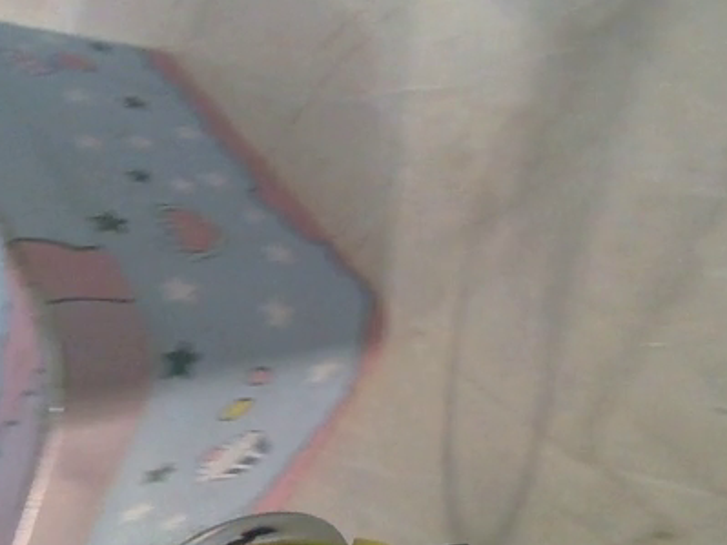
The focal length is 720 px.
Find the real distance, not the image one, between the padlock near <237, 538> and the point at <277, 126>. 4.6 inches
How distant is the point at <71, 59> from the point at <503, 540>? 5.9 inches
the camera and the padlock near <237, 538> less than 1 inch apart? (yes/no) no
